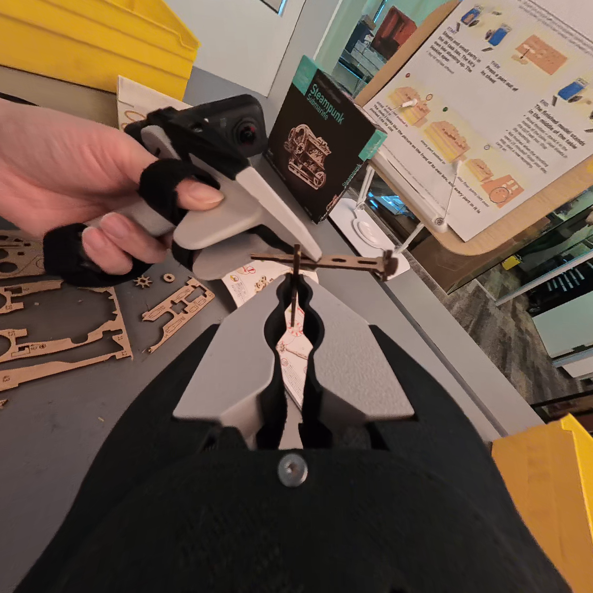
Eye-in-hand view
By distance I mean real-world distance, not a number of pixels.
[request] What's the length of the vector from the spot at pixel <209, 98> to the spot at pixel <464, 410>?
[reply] 75.2 cm
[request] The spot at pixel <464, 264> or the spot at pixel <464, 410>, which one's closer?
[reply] the spot at pixel <464, 410>
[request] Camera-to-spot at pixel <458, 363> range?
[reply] 45.2 cm
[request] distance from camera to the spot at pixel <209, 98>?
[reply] 52.5 cm
